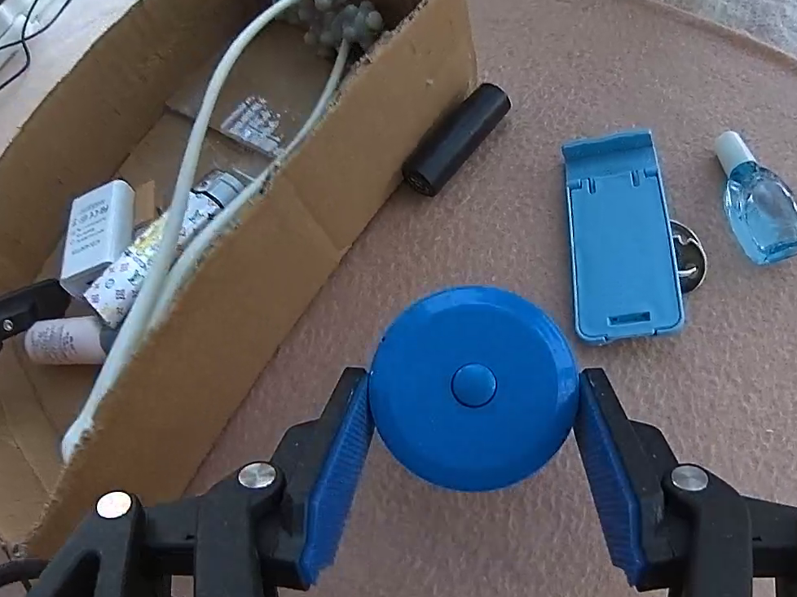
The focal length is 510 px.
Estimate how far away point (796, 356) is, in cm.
15.1
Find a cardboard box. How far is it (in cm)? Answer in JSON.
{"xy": [340, 190], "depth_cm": 15.9}
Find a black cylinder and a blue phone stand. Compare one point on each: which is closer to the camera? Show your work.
Black cylinder: pixel (458, 150), depth ≈ 19.1 cm
Blue phone stand: pixel (621, 239), depth ≈ 16.8 cm
Depths: 16.8 < 19.1
Closer to the camera: blue phone stand
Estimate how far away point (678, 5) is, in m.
0.24
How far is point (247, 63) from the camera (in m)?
0.24
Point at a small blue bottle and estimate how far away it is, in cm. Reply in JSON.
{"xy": [763, 207], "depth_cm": 16.5}
